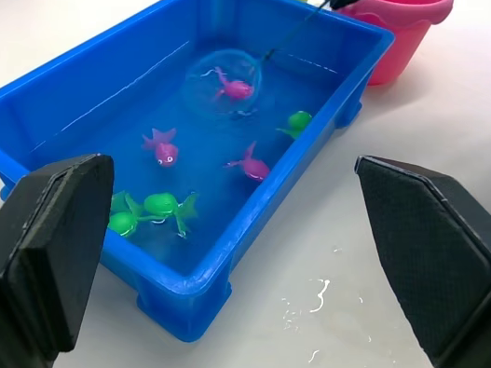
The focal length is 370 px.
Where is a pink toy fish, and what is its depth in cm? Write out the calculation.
Position in the image: (166, 152)
Edges: (143, 147), (176, 147)
Apparent size = 176 - 143 = 33 px
Actual size: about 2.8 cm
Distance from the camera = focal length * actual size / apparent size = 370 * 2.8 / 33 = 31.4 cm
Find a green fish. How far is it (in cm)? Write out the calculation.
Position in the image: (162, 206)
Edges: (151, 214), (196, 215)
Apparent size = sqrt((196 - 151)^2 + (215 - 214)^2) = 45 px
Actual size: about 3.1 cm
Distance from the camera = focal length * actual size / apparent size = 370 * 3.1 / 45 = 25.5 cm
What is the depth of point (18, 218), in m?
0.062
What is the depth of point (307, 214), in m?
0.280
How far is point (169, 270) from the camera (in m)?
0.170
